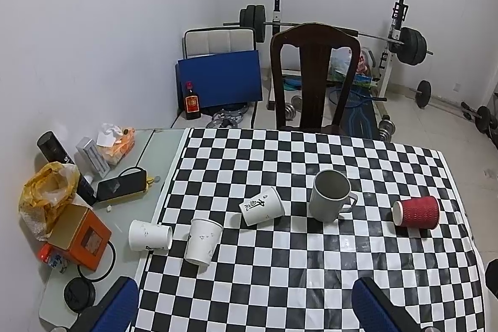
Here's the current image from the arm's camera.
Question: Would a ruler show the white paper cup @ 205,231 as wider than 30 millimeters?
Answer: Yes.

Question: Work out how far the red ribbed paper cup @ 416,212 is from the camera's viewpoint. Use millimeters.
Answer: 514 millimeters.

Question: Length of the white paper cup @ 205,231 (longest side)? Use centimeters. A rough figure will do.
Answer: 10 centimeters.

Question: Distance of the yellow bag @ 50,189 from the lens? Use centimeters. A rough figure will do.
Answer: 47 centimeters.

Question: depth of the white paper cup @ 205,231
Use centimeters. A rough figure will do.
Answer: 52 centimeters.

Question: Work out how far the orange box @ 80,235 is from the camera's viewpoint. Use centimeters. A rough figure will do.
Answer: 49 centimeters.

